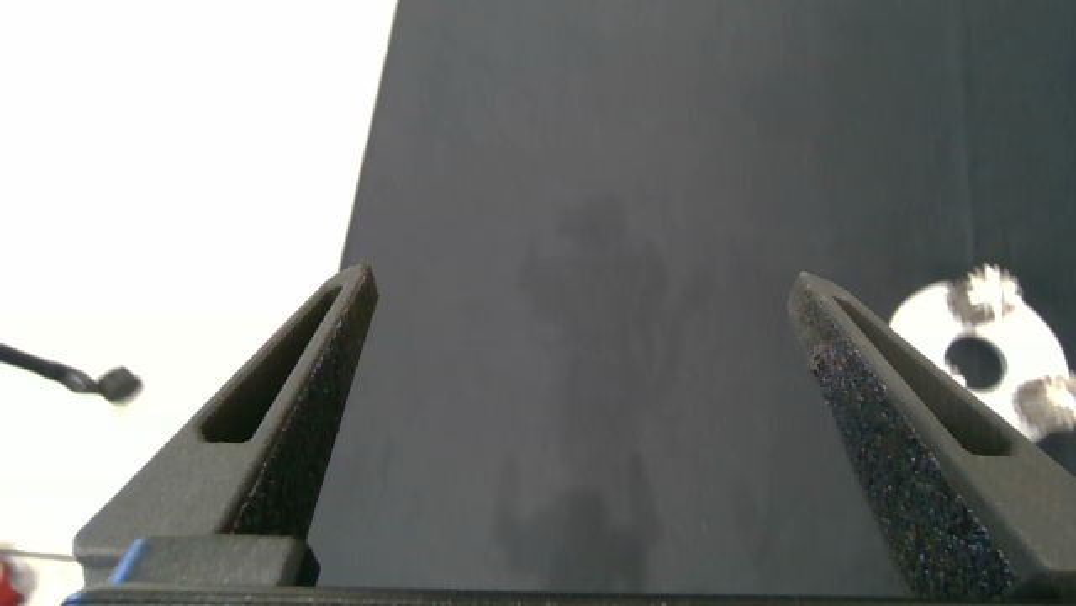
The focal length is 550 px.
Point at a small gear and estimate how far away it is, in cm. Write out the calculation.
Position in the image: (984, 297)
Edges: (971, 273), (997, 318)
Size in pixels = sqrt((997 - 971)**2 + (318 - 273)**2) = 52 px
Real size ~ 4.4 cm
Depth = focal length * real size / size in pixels = 550 * 4.4 / 52 = 46.5 cm
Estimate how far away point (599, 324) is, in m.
0.504
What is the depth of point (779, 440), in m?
0.462
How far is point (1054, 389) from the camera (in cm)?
44.8
